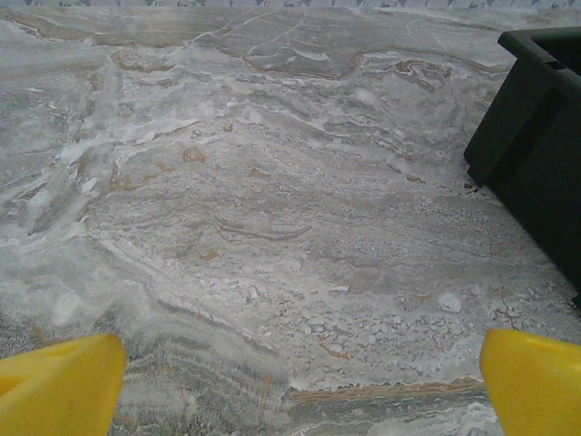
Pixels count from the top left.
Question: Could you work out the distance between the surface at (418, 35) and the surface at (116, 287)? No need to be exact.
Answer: 35 centimeters

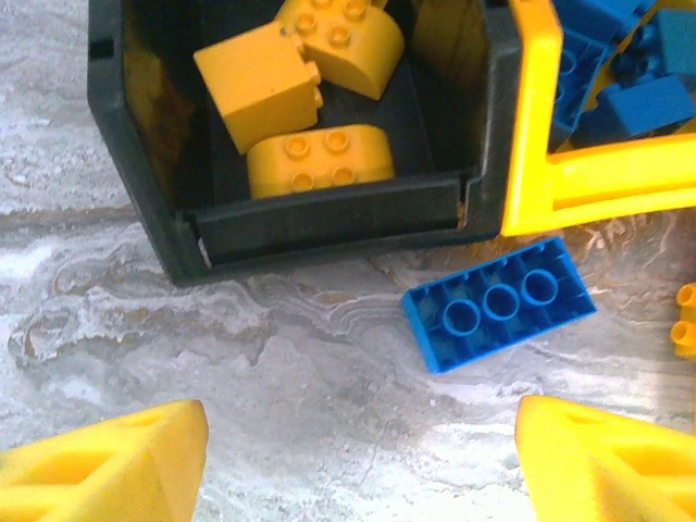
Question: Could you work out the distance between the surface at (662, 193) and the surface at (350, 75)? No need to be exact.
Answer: 13 centimeters

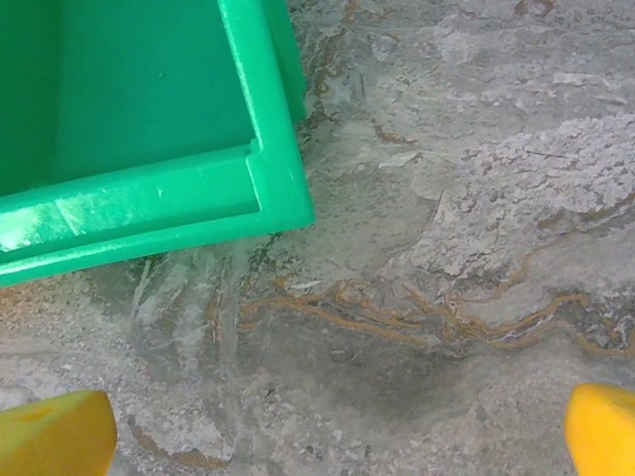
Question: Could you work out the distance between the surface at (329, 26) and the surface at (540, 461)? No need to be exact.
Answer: 18 centimeters

